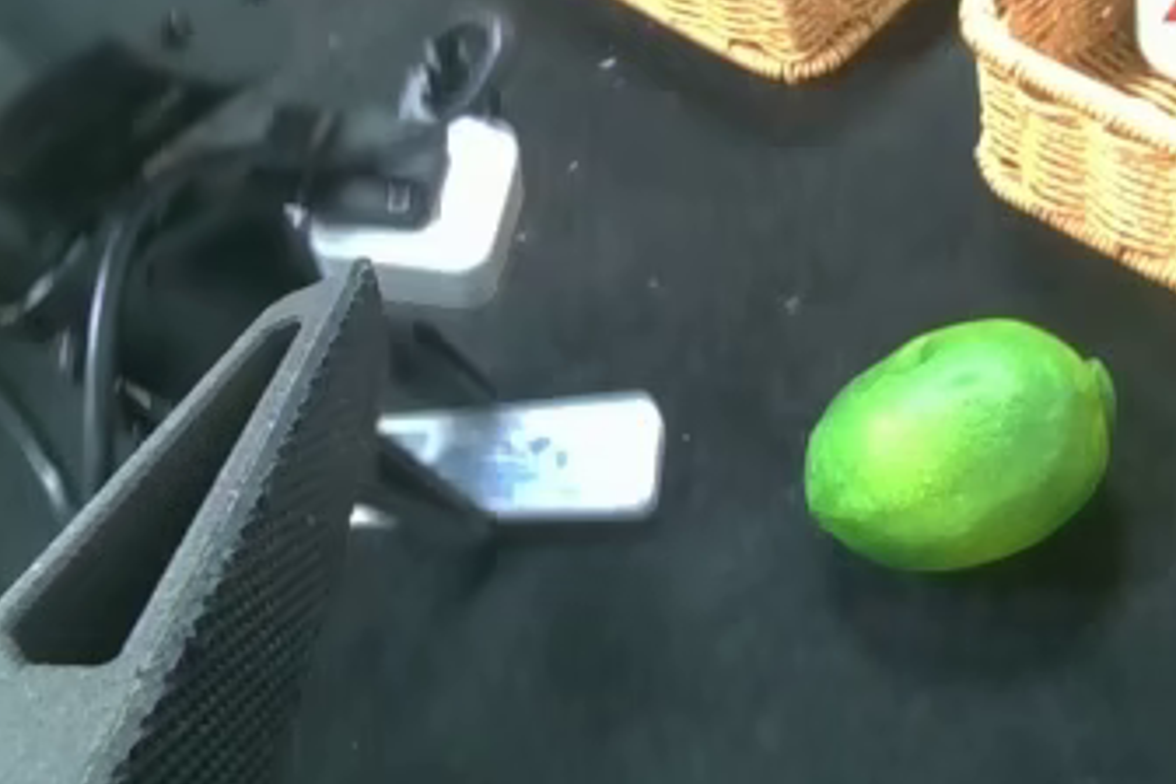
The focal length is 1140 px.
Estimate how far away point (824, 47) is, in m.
0.439
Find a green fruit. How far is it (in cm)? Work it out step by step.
Position in the image: (957, 449)
Endpoints: (810, 444), (1107, 444)
Apparent size = 1107 − 810 = 297 px
Physical size ≈ 7.7 cm
Distance = focal length × physical size ÷ apparent size = 1140 × 7.7 ÷ 297 = 29.6 cm
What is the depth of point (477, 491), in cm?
37.4
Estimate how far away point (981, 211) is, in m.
0.388
